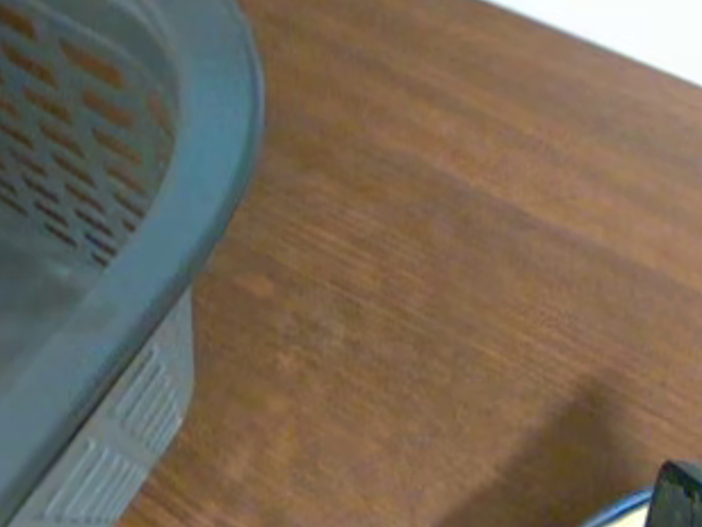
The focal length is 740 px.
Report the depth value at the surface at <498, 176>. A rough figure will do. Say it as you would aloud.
five hundred millimetres
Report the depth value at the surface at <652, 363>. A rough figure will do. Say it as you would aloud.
four hundred fifty-four millimetres
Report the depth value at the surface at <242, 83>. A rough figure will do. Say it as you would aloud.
one hundred seventy-two millimetres
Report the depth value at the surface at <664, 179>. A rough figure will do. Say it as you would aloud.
five hundred five millimetres
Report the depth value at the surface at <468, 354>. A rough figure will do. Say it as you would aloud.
four hundred fifty millimetres
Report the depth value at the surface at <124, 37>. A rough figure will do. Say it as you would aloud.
two hundred five millimetres
